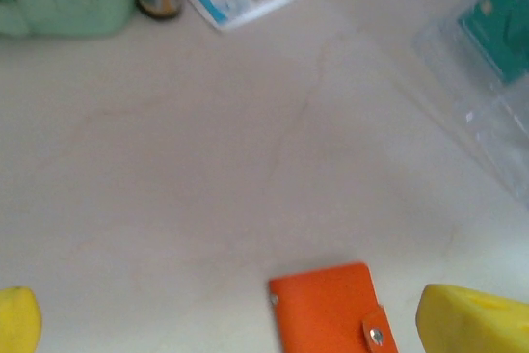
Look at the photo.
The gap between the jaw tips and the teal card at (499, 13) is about 40.6 cm.
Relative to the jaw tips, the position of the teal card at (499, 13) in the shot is higher.
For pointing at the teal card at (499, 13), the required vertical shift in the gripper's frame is up.
